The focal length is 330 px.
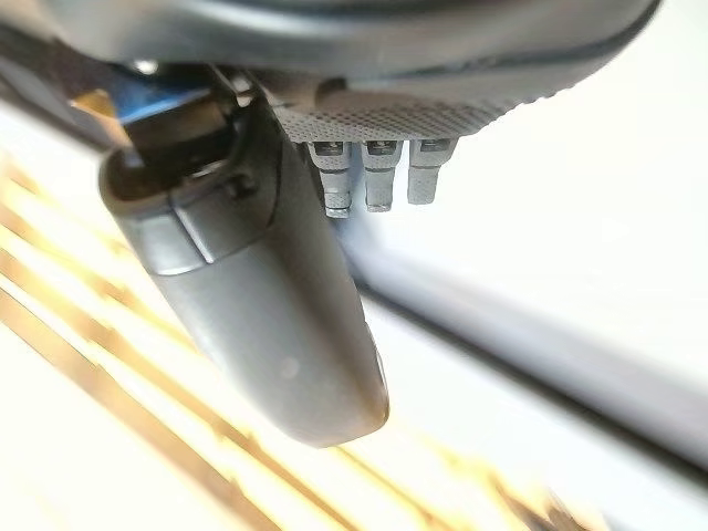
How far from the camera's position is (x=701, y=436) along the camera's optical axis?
23.1 centimetres

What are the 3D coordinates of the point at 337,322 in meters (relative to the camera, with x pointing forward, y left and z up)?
(0.076, 0.004, -0.011)

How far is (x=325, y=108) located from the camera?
66mm

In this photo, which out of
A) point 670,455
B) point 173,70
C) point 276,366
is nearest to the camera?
point 173,70

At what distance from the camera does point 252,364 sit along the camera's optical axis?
0.232ft

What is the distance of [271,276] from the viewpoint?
62 millimetres

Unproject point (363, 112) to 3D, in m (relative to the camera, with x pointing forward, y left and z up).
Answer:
(0.069, -0.002, 0.034)

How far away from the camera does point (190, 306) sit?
0.06 metres

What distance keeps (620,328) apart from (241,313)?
0.31 metres

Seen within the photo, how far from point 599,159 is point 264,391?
0.34m

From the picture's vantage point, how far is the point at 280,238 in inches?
2.43

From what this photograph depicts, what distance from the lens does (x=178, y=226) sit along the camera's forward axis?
0.05m

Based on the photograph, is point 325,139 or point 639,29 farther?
point 325,139

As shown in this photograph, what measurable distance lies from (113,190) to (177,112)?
1.7 cm

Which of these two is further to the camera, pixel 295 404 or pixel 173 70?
pixel 295 404

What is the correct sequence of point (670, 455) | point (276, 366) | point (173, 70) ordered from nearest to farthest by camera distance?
point (173, 70), point (276, 366), point (670, 455)

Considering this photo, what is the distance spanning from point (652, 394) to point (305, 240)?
0.31m

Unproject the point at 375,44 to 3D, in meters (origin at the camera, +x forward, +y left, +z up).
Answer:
(0.048, -0.003, 0.033)

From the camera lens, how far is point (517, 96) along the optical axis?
62mm

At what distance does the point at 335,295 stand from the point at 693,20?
36.7 centimetres

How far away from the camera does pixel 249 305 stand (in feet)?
0.21

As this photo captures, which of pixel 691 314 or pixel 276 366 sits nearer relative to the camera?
pixel 276 366

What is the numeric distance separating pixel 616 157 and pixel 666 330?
0.478 ft
